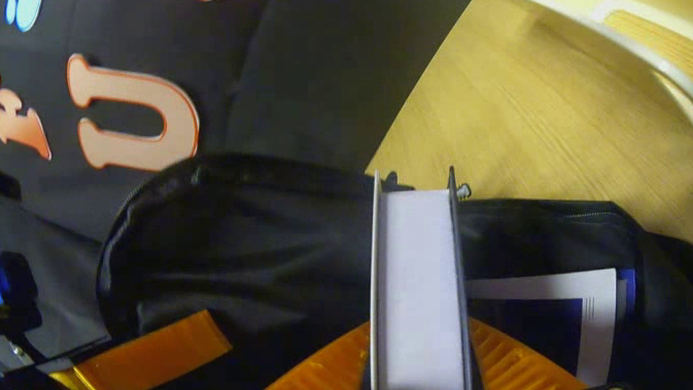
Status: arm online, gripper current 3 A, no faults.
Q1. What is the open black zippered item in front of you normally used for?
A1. Carrying belongings

Q2. closer one? the point at (492, 182) / the point at (625, 34)
A2. the point at (625, 34)

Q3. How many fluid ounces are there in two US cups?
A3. 16 fluid ounces

Q4. How far away from the viewer does the book at (419, 320) sit (centimetres)?
A4. approximately 11.1 cm

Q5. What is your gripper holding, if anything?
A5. A thick book

Q6. Report the depth value at the point at (265, 64). (Unit: centimetres)
A6. approximately 51.0 cm

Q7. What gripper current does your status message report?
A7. The gripper current is reported as 3 A.

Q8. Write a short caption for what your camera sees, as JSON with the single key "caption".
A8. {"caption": "A thick book held by orange gripper fingers above an open black bag"}

